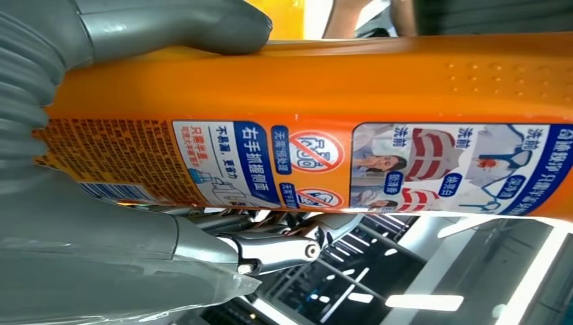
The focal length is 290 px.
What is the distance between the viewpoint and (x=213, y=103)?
0.089m

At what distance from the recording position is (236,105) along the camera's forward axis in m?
0.088

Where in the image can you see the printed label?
[338, 166]

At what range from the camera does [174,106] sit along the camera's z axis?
0.300 ft

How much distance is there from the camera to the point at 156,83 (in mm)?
91
